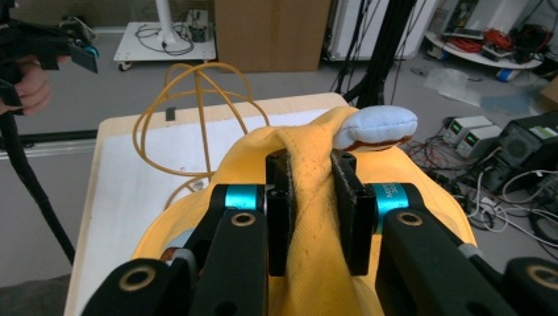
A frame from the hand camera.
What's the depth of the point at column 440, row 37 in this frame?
252 centimeters
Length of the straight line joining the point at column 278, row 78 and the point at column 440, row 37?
160 centimeters
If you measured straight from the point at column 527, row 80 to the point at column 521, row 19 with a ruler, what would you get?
70 centimeters
